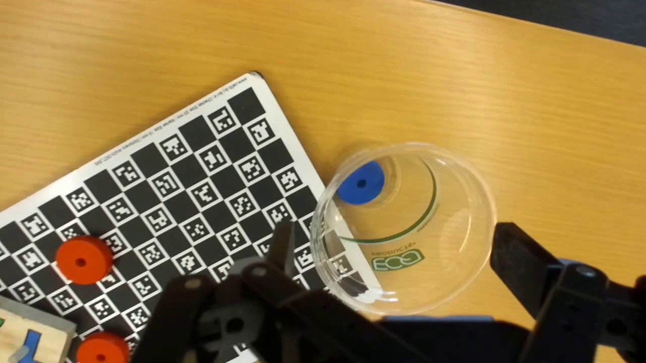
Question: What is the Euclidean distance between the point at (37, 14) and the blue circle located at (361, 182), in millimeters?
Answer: 237 mm

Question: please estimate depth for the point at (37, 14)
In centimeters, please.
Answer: 23.9 cm

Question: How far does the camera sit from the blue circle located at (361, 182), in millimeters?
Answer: 257 mm

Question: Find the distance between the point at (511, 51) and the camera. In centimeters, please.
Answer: 26.7 cm

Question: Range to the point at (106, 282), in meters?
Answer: 0.284 m

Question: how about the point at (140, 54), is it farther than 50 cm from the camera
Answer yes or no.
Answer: No

